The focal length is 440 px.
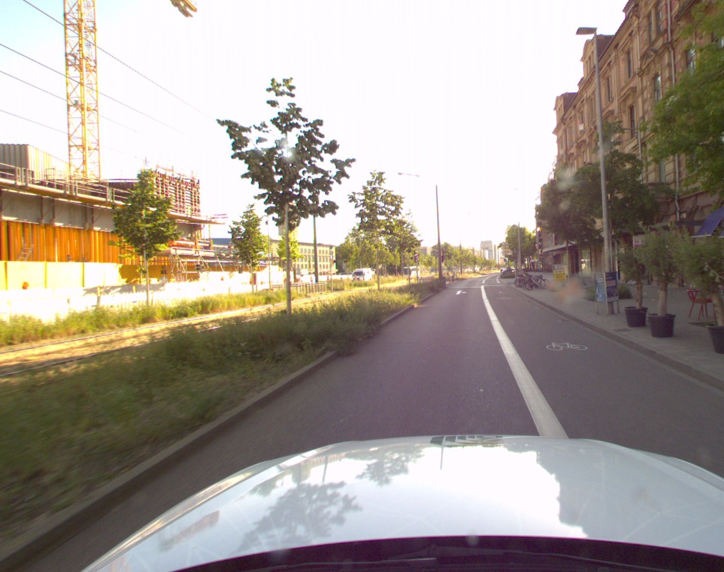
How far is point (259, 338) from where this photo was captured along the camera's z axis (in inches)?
331

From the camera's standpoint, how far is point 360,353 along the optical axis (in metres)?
8.52

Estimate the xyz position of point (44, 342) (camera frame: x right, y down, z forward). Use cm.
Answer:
(-844, 149, 1460)

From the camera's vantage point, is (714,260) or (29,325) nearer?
(714,260)

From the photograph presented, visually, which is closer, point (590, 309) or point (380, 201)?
point (590, 309)

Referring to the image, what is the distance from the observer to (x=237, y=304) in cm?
2555

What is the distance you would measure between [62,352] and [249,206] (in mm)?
20371

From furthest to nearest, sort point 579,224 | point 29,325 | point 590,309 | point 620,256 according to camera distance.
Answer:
point 579,224, point 29,325, point 590,309, point 620,256

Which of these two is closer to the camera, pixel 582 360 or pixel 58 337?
pixel 582 360

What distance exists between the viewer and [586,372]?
600cm

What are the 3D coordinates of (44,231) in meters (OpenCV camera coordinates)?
(-20.81, -3.74, 35.71)

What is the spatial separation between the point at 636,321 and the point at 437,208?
34.0m

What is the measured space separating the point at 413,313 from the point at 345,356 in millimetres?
7973

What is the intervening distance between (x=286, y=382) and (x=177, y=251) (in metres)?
37.4

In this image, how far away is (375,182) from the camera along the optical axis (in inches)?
761

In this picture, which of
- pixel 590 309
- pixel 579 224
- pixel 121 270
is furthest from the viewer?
pixel 121 270

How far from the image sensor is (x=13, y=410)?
5.44m

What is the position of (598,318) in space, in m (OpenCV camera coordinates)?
(6.47, 0.92, 11.13)

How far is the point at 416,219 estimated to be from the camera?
29275mm

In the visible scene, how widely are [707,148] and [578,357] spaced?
5501 mm

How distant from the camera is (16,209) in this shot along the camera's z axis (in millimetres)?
33598

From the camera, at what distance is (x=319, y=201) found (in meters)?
9.85

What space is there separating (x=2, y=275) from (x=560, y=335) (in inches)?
995
